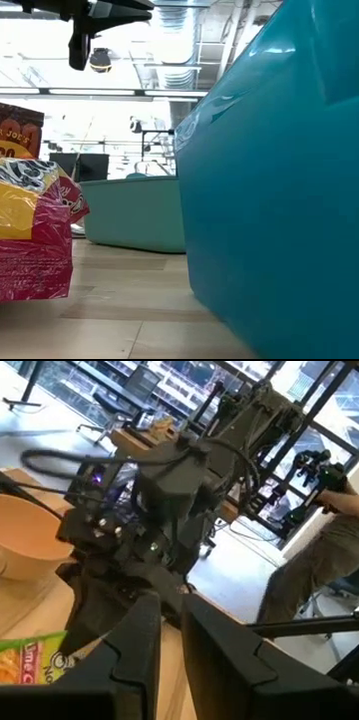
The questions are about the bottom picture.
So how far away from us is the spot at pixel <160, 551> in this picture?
37.5 centimeters
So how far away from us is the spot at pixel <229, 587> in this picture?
305.6 centimeters
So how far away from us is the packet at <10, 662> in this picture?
34.6 centimeters
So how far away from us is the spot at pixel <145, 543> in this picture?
36.6 centimeters
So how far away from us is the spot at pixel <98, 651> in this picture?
6.8 centimeters
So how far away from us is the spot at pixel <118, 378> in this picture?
420.7 centimeters
